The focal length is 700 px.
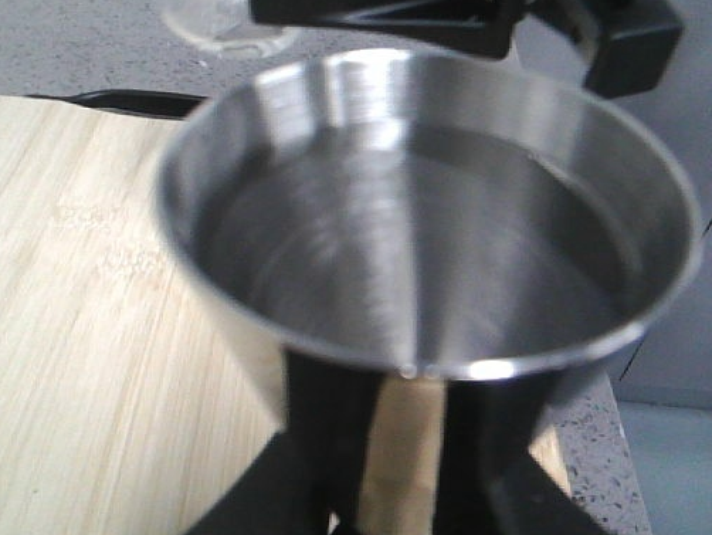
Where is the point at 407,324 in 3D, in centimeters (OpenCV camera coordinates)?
(0.9, 1.0, 12.1)

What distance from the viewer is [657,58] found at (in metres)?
0.166

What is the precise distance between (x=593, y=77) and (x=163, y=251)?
5.79 inches

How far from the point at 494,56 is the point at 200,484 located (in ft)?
0.456

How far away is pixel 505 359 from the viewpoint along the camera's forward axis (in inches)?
4.47

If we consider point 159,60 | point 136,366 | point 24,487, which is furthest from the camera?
point 159,60

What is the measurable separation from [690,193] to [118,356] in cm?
16.5

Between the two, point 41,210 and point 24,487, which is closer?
point 24,487

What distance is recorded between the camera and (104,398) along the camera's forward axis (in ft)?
0.642

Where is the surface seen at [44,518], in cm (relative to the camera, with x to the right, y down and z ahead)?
(-7.2, 5.8, 17.1)

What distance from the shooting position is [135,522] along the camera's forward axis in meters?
0.172

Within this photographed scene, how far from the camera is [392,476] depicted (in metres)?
0.076

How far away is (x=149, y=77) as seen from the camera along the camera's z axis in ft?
1.146

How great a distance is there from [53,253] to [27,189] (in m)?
0.035

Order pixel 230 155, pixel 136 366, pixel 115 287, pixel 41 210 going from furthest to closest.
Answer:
pixel 41 210
pixel 115 287
pixel 136 366
pixel 230 155

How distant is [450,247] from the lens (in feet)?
0.391

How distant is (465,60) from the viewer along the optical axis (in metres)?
0.106

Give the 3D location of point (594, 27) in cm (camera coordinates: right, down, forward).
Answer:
(5.7, -5.7, 16.2)

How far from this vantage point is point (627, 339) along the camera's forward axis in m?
0.070

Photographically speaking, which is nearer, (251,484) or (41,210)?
(251,484)

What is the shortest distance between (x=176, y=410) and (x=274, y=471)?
0.116 meters

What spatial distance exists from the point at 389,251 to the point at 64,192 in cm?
17.4

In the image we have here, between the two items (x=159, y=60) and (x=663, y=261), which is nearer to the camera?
(x=663, y=261)
